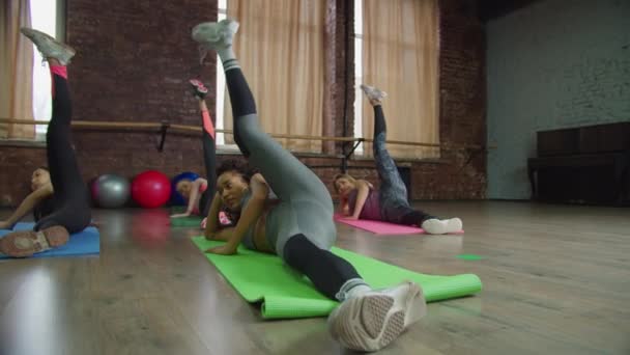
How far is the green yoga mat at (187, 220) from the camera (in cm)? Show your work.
Opposite edges: (170, 216), (203, 218)
Real span ≈ 23.3 cm
Span in the image = √((203 - 170)² + (218 - 216)²) = 33 px
Focal length ≈ 430 px
Depth = focal length · real span / span in the image = 430 · 23.3 / 33 = 303.6 cm
